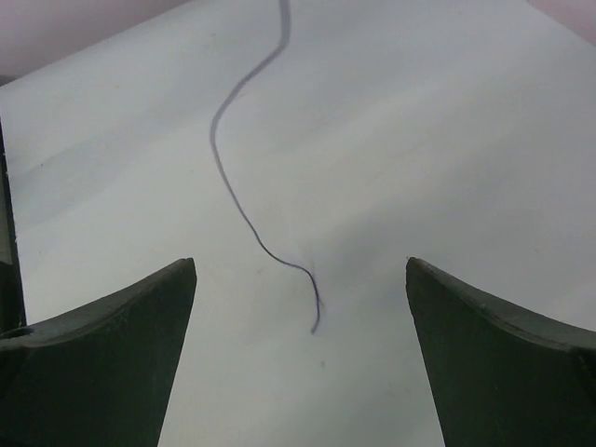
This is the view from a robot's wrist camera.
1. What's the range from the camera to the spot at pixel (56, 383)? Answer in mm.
~67 mm.
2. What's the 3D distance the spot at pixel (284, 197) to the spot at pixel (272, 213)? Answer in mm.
~23 mm.
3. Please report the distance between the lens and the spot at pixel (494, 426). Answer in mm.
~83 mm.
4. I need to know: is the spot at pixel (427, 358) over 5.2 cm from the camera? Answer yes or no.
Yes.
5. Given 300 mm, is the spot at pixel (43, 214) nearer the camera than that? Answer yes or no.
No.
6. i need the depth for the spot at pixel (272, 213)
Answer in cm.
~39.7 cm.
